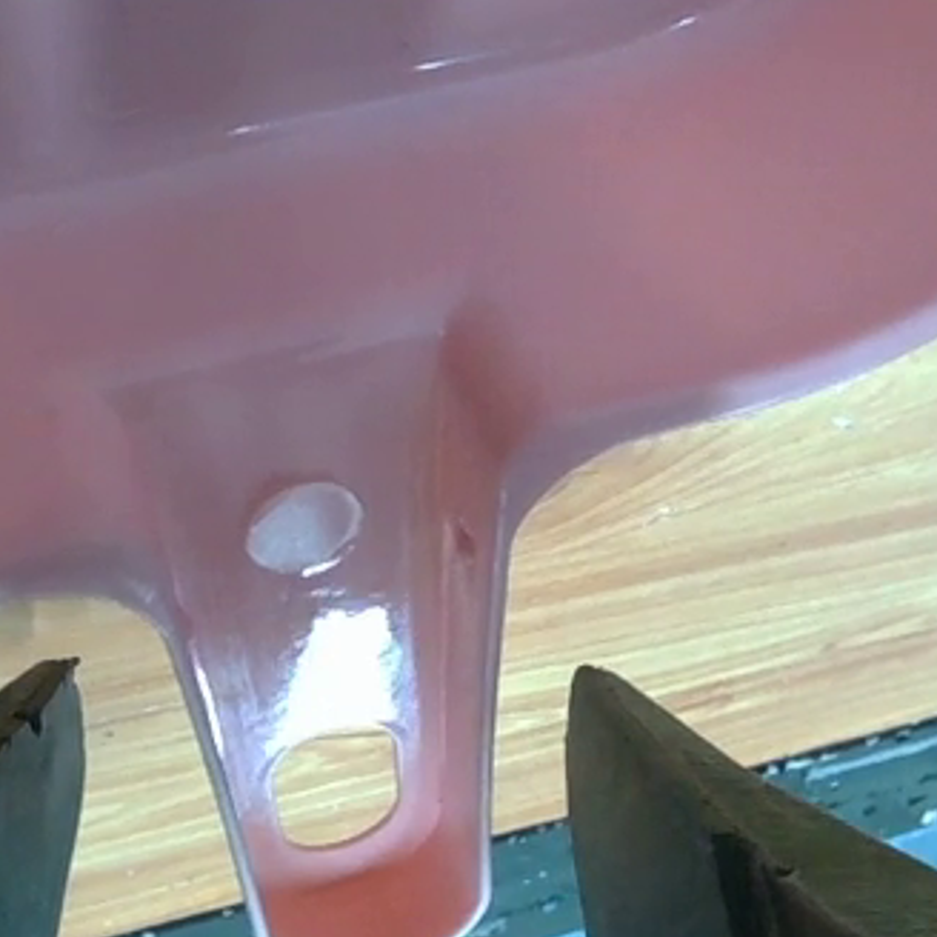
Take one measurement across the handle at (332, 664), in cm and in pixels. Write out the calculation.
Real size: about 2.7 cm
Opposite edges: (190, 695), (497, 630)
Size in the image = sqrt((497 - 190)^2 + (695 - 630)^2) = 314 px
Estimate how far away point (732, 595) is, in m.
0.214
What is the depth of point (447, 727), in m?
0.118
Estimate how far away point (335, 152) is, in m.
0.100
